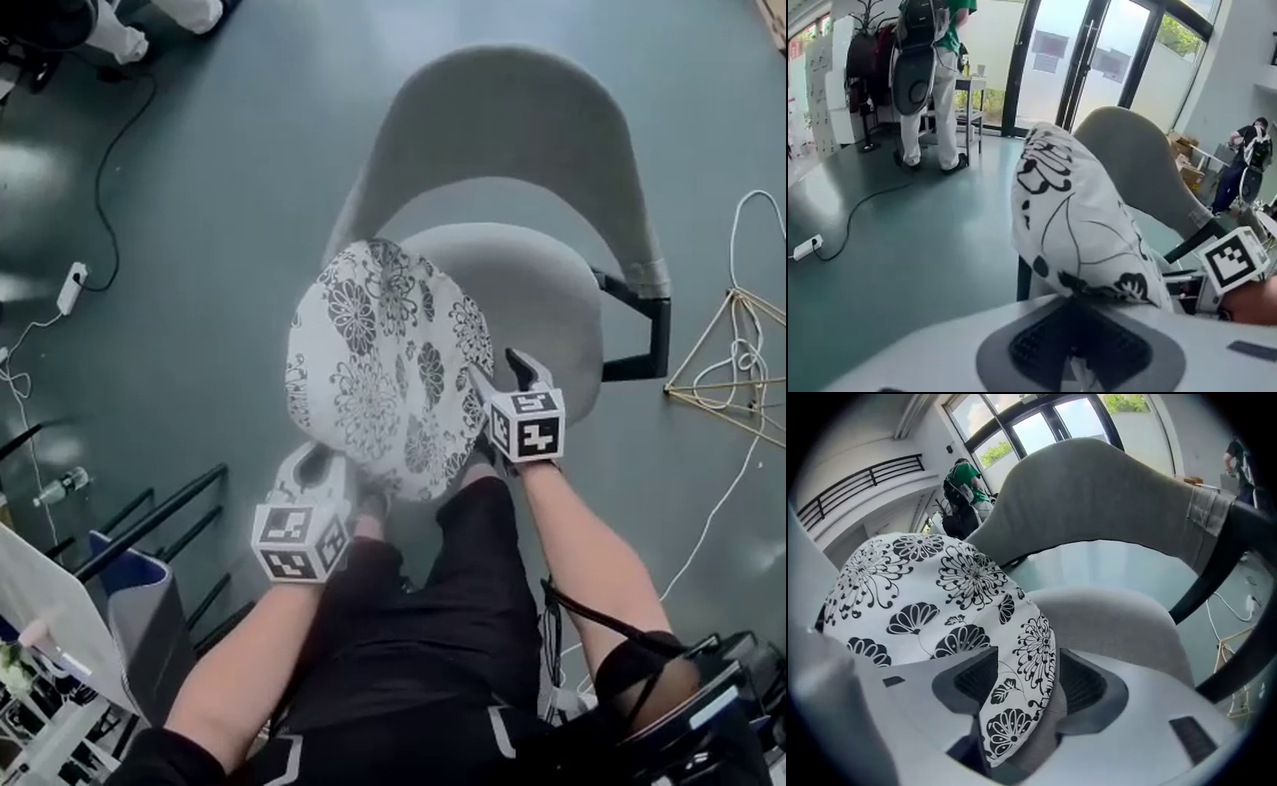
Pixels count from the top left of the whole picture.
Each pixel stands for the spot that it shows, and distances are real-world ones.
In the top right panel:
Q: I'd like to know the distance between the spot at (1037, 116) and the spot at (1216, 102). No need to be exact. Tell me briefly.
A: It comes to 2.8 metres.
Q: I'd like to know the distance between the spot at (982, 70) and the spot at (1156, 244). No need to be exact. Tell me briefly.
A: It comes to 2.1 metres.
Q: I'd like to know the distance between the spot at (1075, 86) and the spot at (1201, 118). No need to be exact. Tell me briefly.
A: It comes to 2.0 metres.
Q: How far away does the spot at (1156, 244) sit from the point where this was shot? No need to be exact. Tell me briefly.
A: 1.1 metres or so.
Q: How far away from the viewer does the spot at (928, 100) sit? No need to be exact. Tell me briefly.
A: Looks like 1.5 metres.
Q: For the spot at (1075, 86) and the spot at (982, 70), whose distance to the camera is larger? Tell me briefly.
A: That's the spot at (1075, 86).
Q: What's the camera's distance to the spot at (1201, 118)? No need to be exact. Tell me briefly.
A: 1.7 metres.
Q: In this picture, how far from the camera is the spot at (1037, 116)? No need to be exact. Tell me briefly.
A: Around 2.4 metres.
